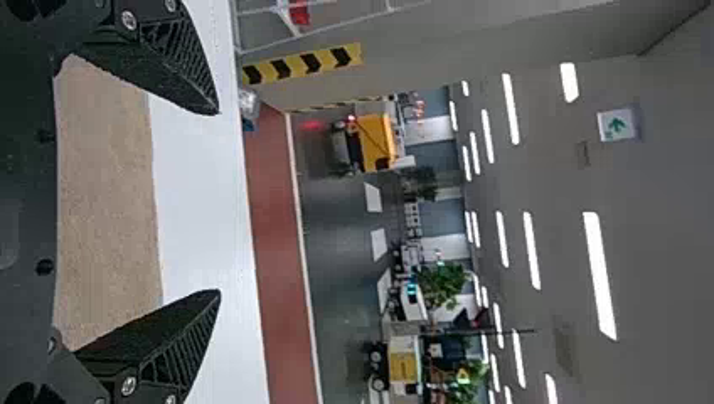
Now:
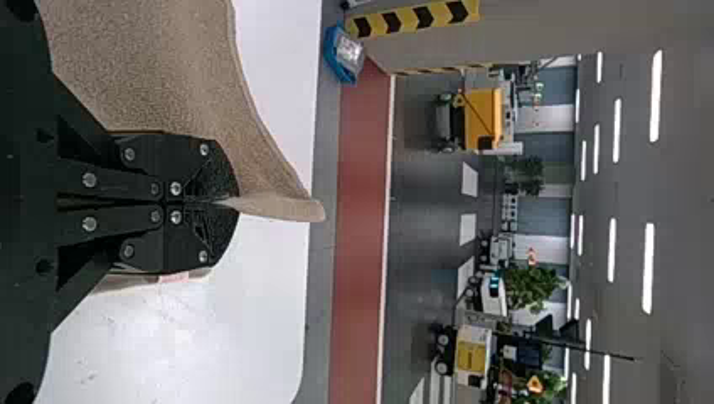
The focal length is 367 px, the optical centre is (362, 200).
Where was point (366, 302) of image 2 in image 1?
[296, 340]
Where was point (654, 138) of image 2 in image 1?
[516, 142]
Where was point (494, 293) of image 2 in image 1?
[413, 300]
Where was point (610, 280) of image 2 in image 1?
[506, 265]
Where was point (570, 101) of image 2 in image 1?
[446, 113]
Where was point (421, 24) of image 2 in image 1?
[310, 69]
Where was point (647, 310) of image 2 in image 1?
[537, 287]
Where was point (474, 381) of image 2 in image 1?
[410, 389]
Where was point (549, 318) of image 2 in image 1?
[464, 312]
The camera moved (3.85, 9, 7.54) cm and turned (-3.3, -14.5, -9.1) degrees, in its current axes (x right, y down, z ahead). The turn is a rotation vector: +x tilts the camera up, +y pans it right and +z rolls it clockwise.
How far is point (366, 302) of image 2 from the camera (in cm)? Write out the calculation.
Same point in image 1: (296, 340)
Lens distortion: small
With the camera's turn undone = (296, 340) rotated by (3.3, 14.5, 9.1) degrees = (371, 309)
Shift in y = 309 - 302 = 7 px, too small to triangulate
Depth by eye ~ 297.6 cm
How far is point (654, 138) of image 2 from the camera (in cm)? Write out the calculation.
Same point in image 1: (516, 142)
Lens distortion: small
With the camera's turn undone = (516, 142) rotated by (3.3, 14.5, 9.1) degrees = (654, 147)
Shift in y = 147 - 138 = 9 px, too small to triangulate
Depth by eye ~ 521.3 cm
